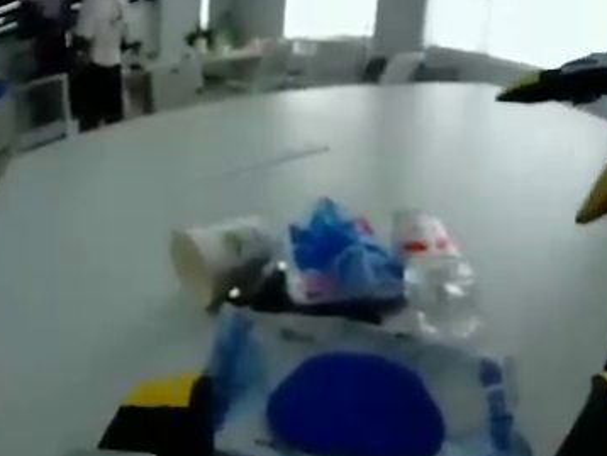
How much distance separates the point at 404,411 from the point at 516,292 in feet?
0.62

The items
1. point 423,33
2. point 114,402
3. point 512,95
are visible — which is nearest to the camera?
point 114,402

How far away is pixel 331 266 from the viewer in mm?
295

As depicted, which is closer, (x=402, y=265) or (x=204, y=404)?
(x=204, y=404)

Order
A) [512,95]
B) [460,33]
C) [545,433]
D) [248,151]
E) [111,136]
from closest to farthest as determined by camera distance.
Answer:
[545,433] → [512,95] → [248,151] → [111,136] → [460,33]

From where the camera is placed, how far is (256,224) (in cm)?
34.0

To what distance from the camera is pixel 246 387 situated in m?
0.22

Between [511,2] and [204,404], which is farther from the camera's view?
[511,2]

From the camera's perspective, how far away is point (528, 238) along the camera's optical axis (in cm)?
39.2

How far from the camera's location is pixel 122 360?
26.1 centimetres

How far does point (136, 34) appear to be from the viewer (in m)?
4.65

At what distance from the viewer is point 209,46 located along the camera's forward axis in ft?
10.32

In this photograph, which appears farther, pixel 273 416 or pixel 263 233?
pixel 263 233

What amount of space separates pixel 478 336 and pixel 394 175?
13.88 inches

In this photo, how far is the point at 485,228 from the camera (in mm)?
418

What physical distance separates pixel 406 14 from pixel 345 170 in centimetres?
289.3

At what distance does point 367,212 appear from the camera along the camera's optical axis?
0.46 metres

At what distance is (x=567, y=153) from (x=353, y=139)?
56.5 centimetres

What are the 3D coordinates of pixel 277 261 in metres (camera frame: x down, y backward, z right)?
(0.034, -0.365, -0.027)

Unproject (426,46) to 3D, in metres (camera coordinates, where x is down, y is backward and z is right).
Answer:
(-1.577, -2.687, 0.974)

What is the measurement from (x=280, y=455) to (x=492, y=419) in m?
0.14

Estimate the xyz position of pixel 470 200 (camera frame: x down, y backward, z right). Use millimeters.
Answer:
(-41, -486, 243)

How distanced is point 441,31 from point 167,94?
95.26 inches
